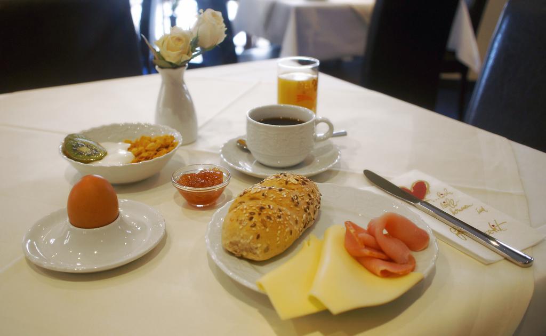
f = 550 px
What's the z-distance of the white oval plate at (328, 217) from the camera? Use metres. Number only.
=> 0.541
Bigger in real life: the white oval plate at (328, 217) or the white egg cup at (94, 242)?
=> white oval plate
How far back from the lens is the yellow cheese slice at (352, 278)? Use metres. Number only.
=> 0.430
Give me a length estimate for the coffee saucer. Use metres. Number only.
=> 0.140
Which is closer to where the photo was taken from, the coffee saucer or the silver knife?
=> silver knife
